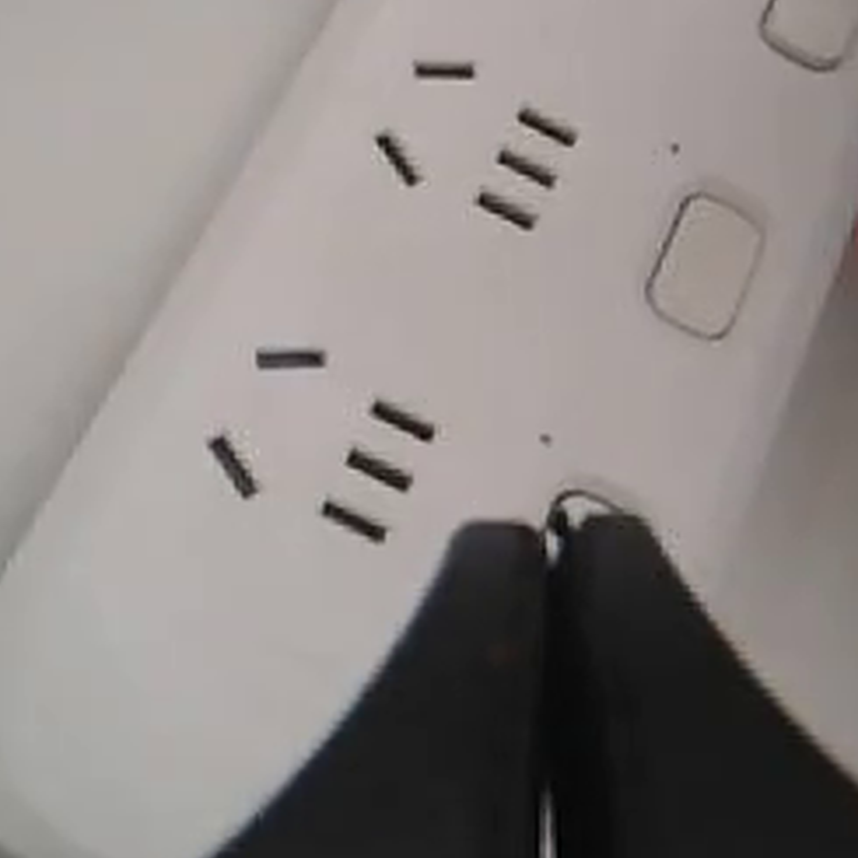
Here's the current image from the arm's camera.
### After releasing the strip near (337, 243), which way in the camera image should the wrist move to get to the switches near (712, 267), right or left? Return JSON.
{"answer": "right"}

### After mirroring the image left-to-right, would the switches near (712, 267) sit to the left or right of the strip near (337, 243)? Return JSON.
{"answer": "left"}

